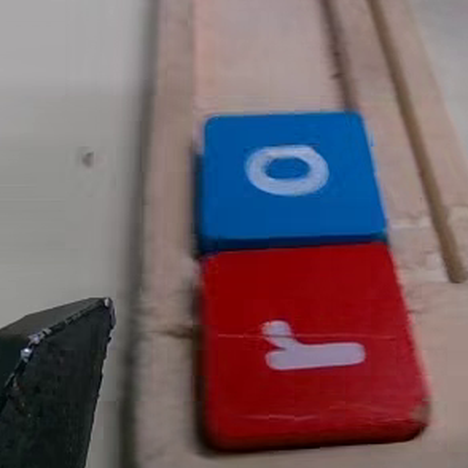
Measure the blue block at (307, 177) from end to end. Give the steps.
Actual size ≈ 3.0 cm
Edges: (200, 185), (373, 173)
Size in the image = √((373 − 200)² + (185 − 173)²) = 173 px
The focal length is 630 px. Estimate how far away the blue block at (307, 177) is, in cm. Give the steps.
Depth = focal length × actual size / size in the image = 630 × 3.0 / 173 = 10.9 cm
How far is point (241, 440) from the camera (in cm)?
8.4
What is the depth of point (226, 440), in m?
0.084
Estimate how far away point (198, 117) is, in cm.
13.0
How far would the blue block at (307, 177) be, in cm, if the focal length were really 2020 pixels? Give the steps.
Depth = focal length × actual size / size in the image = 2020 × 3.0 / 173 = 35.0 cm
